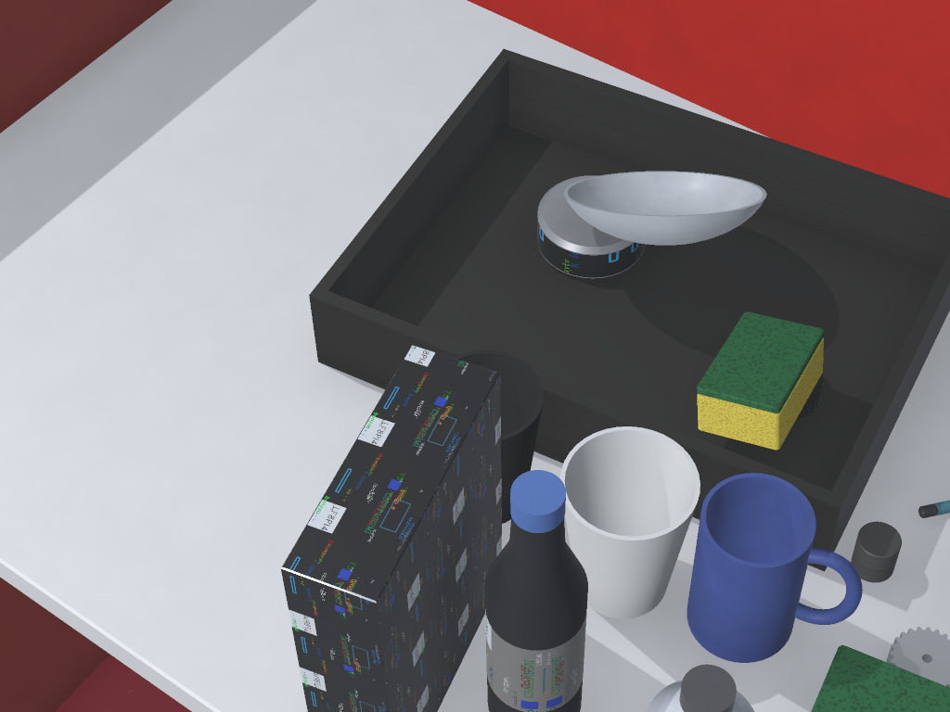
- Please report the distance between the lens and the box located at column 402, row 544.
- 94 centimeters
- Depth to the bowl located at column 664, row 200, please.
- 135 centimeters
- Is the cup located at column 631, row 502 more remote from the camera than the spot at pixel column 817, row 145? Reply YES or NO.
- NO
